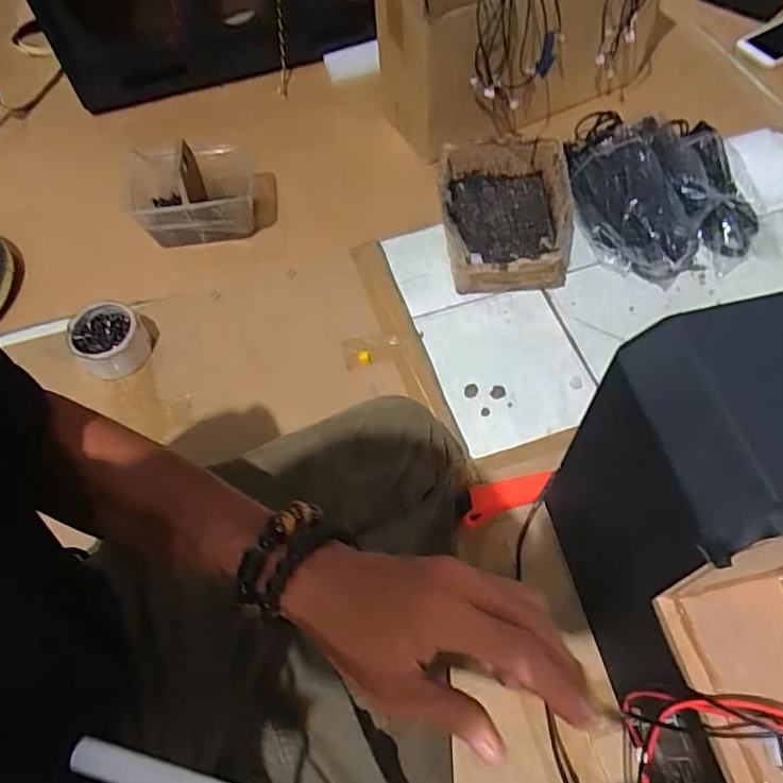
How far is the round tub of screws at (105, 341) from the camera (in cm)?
76.6
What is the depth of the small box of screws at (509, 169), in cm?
83.0
